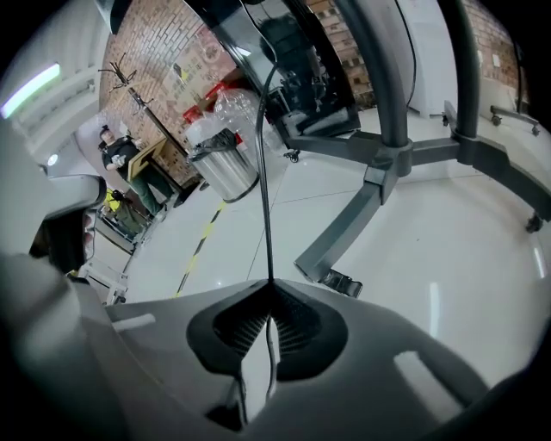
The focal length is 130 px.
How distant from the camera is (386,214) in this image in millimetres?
224

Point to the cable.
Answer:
(263,172)

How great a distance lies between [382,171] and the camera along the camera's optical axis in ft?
0.483

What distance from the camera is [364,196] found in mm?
158

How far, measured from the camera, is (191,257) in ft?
1.640

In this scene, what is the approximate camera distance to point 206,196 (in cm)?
91.5

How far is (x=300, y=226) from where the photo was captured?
329 millimetres

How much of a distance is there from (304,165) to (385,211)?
1.154 feet

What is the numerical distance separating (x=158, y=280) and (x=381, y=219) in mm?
984

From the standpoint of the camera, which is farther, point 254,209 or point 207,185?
point 207,185

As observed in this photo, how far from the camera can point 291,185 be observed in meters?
0.457

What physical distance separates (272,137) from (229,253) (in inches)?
23.72

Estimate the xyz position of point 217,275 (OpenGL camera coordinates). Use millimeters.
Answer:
(-175, -182, -364)

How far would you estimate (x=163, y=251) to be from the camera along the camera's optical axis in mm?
751

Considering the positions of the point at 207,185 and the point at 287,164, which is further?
the point at 207,185

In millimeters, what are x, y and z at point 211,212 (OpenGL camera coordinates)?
(-347, 24, -678)

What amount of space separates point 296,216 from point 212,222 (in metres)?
0.433
